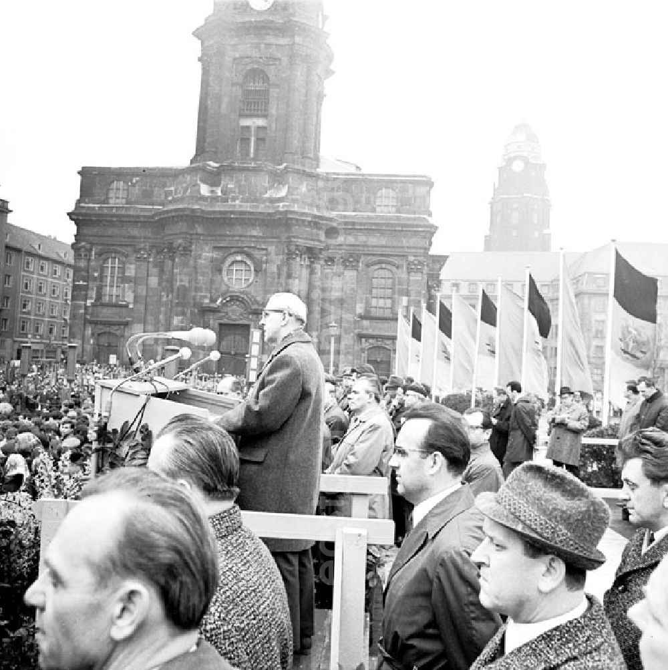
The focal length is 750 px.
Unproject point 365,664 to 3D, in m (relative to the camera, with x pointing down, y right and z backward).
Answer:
(1.43, 0.14, -3.28)

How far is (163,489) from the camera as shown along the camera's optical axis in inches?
58.9

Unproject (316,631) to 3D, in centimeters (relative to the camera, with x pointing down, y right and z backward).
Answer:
(171, -10, -435)

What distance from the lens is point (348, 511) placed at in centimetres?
495

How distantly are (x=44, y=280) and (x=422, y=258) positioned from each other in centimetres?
4726

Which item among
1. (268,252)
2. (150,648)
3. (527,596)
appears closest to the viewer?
(150,648)

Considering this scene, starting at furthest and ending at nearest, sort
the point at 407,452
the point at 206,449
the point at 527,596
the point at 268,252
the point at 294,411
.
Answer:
1. the point at 268,252
2. the point at 294,411
3. the point at 407,452
4. the point at 206,449
5. the point at 527,596

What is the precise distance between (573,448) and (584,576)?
9437 mm

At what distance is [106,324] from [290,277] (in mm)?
10408

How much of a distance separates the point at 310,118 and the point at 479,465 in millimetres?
37246

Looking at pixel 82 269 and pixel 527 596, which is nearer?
pixel 527 596

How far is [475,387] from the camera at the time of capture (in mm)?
19234

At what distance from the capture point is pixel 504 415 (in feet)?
38.2

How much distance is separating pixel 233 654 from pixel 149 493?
85cm

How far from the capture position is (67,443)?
19.3ft

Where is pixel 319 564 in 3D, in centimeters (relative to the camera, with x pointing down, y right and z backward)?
(147, -9, -483)

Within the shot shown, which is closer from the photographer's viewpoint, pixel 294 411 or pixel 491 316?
pixel 294 411

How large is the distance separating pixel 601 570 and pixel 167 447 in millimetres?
6003

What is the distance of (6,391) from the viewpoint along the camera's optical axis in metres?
18.5

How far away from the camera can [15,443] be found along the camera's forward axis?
6.65 meters

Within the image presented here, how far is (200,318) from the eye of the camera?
1485 inches

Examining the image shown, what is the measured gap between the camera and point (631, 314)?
12.0 metres

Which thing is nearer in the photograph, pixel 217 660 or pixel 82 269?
pixel 217 660
